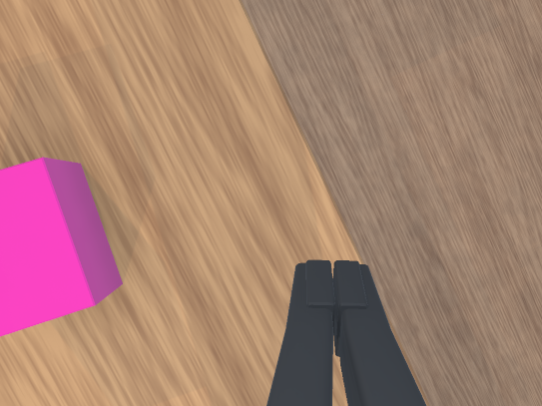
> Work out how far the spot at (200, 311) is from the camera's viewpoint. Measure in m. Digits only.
0.269
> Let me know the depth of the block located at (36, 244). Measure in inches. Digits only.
8.3
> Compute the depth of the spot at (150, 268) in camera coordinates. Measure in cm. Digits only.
26.6
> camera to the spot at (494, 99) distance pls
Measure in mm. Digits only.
1045
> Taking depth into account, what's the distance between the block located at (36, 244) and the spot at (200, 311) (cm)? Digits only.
10.4
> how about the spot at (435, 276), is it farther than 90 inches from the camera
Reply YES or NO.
NO
